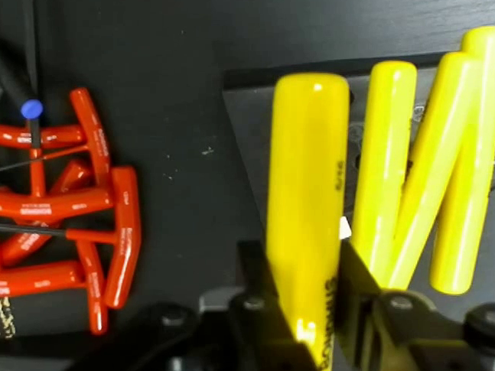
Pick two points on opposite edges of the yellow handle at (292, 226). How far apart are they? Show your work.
Physical size ≈ 1.9 cm
Edge pixels: (266, 225), (338, 230)
Size in the image = √((338 - 266)² + (230 - 225)²) = 72 px
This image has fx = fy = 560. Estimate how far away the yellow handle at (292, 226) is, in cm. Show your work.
Distance from the camera = focal length · physical size / size in the image = 560 · 1.9 / 72 = 14.8 cm
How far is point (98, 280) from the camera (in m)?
0.403
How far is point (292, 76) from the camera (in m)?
0.145
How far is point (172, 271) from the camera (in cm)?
40.5
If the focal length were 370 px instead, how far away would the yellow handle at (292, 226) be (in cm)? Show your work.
Distance from the camera = focal length · physical size / size in the image = 370 · 1.9 / 72 = 9.8 cm
